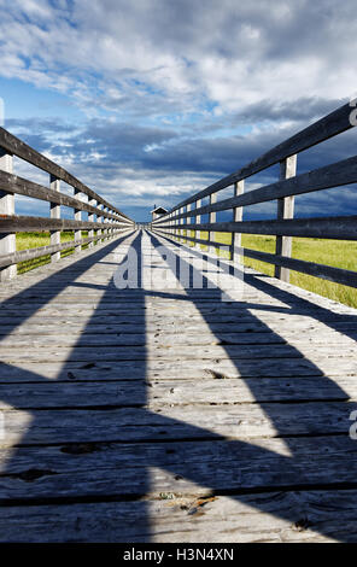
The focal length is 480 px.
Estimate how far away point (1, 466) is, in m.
2.112
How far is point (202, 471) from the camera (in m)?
2.109
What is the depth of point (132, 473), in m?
2.097
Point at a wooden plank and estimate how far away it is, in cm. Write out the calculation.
Pixel: (285, 214)
Edges: (281, 279), (290, 156)
Span in pixels = sqrt((290 - 281)^2 + (279 - 156)^2) = 123 px
True span: about 98.0 cm
Distance = focal length * true span / span in pixels = 480 * 98.0 / 123 = 382.4 cm
